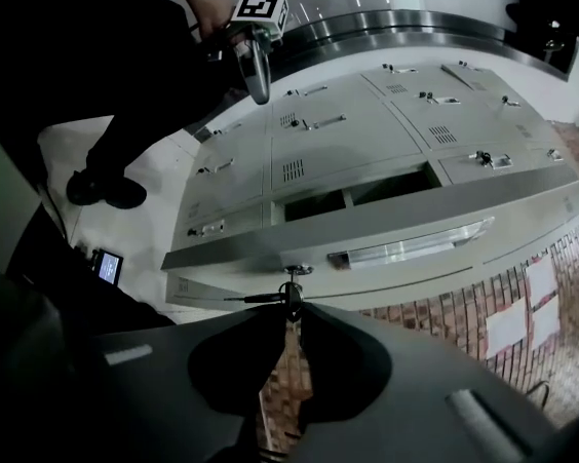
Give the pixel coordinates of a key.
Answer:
[291,286]

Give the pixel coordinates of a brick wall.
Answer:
(466, 319)

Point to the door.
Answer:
[380,226]

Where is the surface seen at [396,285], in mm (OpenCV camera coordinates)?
(208, 106, 253)

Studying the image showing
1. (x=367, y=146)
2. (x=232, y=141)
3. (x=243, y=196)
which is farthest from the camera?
(x=232, y=141)

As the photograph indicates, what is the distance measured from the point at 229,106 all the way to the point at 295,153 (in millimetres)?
567

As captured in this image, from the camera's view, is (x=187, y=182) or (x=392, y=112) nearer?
(x=392, y=112)

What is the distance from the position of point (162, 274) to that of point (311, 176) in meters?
0.665

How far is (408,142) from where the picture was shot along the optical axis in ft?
1.048

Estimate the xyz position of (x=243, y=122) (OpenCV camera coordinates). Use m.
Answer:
(-0.235, -0.549, 0.681)

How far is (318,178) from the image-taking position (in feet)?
1.286

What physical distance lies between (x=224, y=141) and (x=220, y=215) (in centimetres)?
44.8

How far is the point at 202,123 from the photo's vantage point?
72.3cm

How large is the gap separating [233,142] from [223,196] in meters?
0.311

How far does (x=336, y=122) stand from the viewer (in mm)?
437

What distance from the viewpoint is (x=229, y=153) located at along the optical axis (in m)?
0.619

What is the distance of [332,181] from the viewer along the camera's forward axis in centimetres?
37.3

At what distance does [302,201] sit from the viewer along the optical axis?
0.458 m

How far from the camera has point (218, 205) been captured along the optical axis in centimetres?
52.3

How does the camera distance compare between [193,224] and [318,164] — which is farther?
[193,224]
